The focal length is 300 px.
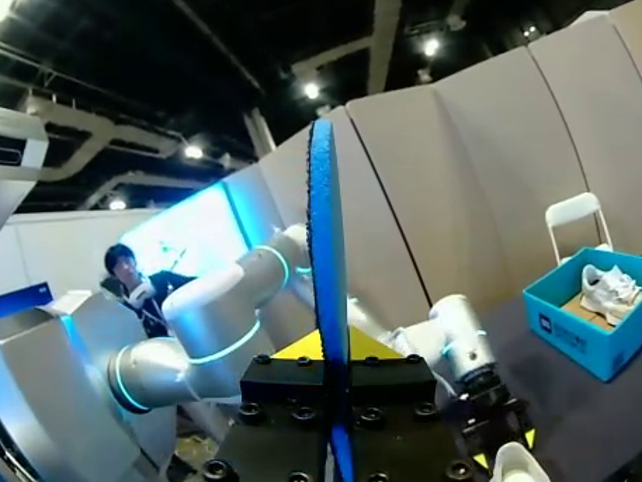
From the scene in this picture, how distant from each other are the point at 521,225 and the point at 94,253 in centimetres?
396.0

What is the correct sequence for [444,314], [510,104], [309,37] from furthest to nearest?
[309,37], [510,104], [444,314]

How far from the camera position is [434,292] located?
170.7cm

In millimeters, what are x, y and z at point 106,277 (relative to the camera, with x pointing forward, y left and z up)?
(2544, 2306, -434)

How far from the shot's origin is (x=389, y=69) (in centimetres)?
448.5

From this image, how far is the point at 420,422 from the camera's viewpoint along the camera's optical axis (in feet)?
0.217

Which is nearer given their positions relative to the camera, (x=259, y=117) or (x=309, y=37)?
(x=309, y=37)

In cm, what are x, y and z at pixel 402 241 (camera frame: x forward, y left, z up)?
(167.1, -47.2, -0.3)

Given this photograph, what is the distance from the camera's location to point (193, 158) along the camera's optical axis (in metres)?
5.004

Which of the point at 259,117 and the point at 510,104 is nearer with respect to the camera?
the point at 510,104

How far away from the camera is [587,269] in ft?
1.923

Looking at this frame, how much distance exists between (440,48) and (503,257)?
4.056 m

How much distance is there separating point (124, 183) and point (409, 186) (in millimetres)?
5011

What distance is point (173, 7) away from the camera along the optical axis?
2.319m

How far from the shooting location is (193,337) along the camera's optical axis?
35.5 cm

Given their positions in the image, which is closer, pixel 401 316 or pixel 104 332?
pixel 104 332

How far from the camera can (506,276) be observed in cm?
185.4

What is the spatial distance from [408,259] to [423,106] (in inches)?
40.01

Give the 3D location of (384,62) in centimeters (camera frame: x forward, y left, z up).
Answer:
(434.5, -106.0, 306.9)

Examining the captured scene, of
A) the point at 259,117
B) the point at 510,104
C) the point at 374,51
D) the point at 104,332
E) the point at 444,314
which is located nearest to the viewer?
the point at 104,332

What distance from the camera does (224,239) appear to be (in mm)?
1985

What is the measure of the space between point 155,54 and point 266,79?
6.305ft

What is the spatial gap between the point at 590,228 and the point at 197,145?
5574mm
